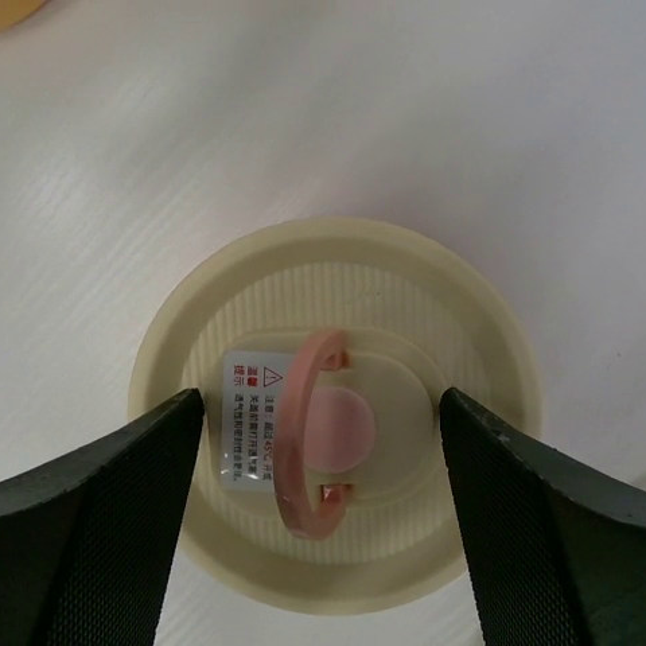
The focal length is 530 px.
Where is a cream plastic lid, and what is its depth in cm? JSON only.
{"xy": [345, 290], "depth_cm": 14.0}
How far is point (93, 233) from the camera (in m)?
0.203
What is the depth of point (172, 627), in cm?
23.2
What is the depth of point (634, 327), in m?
0.202
